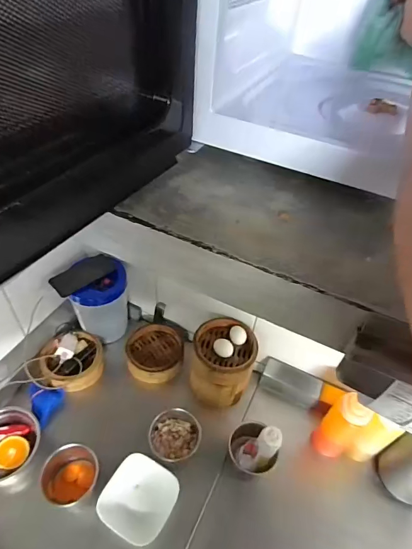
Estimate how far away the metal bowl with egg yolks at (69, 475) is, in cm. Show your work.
Endpoints: (69, 443), (69, 507)
Real size ≈ 14.4 cm
Size in the image = 507 - 443 = 64 px
Focal length ≈ 360 px
Distance from the camera = focal length * real size / size in the image = 360 * 14.4 / 64 = 81.0 cm
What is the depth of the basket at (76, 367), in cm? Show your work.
Endpoints: (38, 362), (104, 362)
Real size ≈ 18.4 cm
Size in the image = 104 - 38 = 66 px
Distance from the camera = focal length * real size / size in the image = 360 * 18.4 / 66 = 100.4 cm
